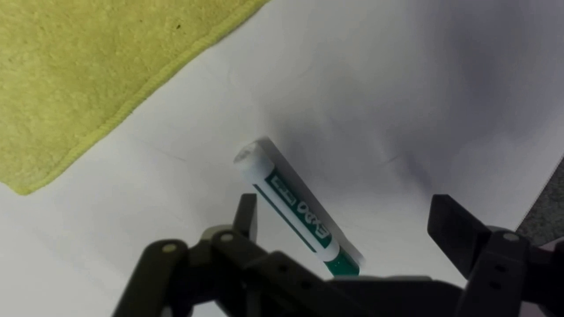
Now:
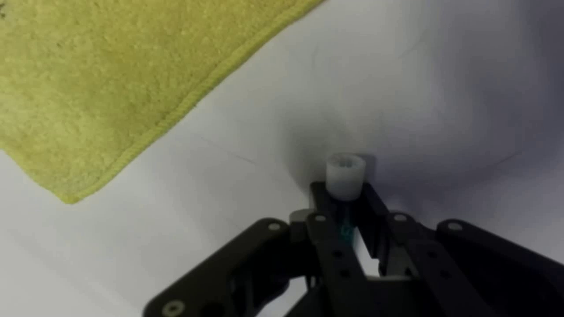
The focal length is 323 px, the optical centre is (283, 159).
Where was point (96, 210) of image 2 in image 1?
[48, 200]
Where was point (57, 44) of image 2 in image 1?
[8, 59]
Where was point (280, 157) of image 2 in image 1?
[206, 156]
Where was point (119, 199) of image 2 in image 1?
[68, 191]
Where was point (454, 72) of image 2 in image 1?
[341, 89]
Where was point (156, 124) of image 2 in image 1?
[97, 127]
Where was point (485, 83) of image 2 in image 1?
[366, 99]
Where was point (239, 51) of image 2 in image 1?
[165, 69]
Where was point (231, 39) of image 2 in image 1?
[158, 59]
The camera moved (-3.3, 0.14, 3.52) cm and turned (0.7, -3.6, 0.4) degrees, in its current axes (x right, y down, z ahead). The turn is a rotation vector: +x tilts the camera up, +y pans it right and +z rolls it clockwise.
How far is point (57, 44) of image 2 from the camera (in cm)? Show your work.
In image 1: (8, 59)
Lens distortion: small
With the camera's turn undone = (8, 59) rotated by (-0.7, 3.6, -0.4) degrees = (42, 70)
Disparity in y = 70 - 44 = 26 px
Pixels from centre = 70 - 159 = -89 px
Depth = (focal length · move down - pixels from centre · move ahead) / disparity = (323 · 0.14 - (-89) · 3.52) / 26 = (45.22 - (-313.28)) / 26 = 358.5 / 26 = 13.8 cm
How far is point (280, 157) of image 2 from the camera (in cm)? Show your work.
In image 1: (206, 156)
Lens distortion: small
With the camera's turn undone = (206, 156) rotated by (-0.7, 3.6, -0.4) degrees = (227, 160)
Disparity in x = 227 - 280 = -53 px
Pixels from centre = 227 - 283 = -56 px
Depth = (focal length · move right - pixels from centre · move ahead) / disparity = (323 · (-3.3) - (-56) · 3.52) / (-53) = (-1065.9 - (-197.12)) / (-53) = -868.78 / (-53) = 16.4 cm
